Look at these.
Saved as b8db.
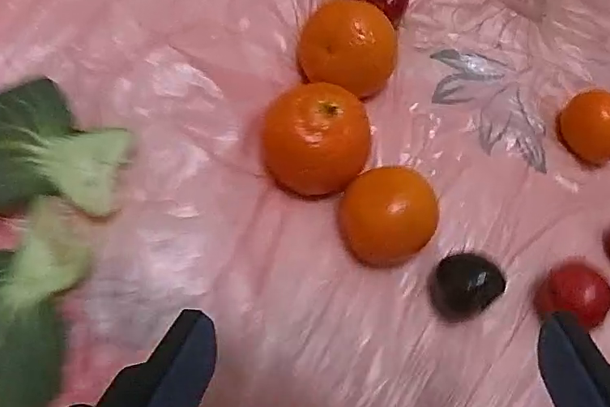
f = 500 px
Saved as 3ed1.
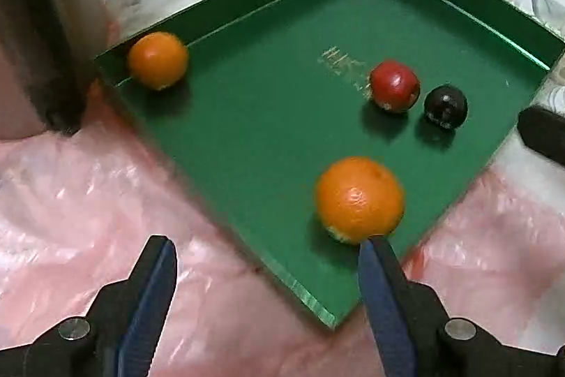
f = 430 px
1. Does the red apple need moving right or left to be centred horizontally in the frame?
left
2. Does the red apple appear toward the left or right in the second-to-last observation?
right
